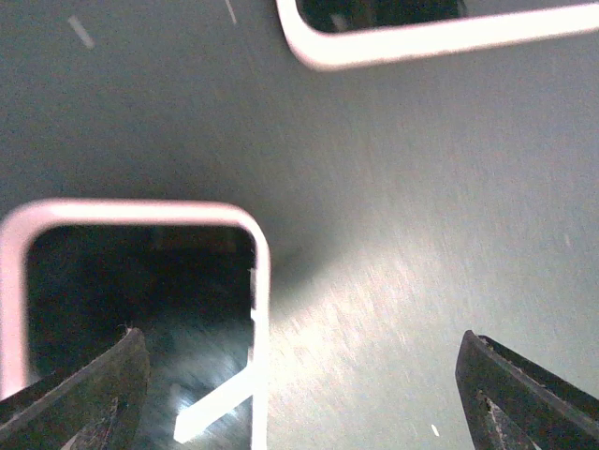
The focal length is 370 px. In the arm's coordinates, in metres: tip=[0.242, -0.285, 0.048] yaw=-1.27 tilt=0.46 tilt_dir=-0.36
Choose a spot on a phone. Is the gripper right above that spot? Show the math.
Phone: pixel (94, 271)
Spot straight below the gripper: (272, 310)
Gap right in the image: about -0.058 m
Gap up in the image: about 0.017 m
Image right, in the arm's axes = (cos(yaw), sin(yaw)) = (cos(-1.27), sin(-1.27)) = (0.296, -0.955)
Image up, in the arm's axes = (-sin(yaw), cos(yaw)) = (0.955, 0.296)
Move = gap right * image right + gap up * image up = -0.058 * (0.296, -0.955) + 0.017 * (0.955, 0.296) = (-0.001, 0.060) m
Goal = tip + move = (0.242, -0.285) + (-0.001, 0.060) = (0.241, -0.225) m
Distance to move = sqrt((-0.001)^2 + 0.060^2) = 0.060 m
Lined up (within 0.02 m)? 0.060 >= 0.02, so no
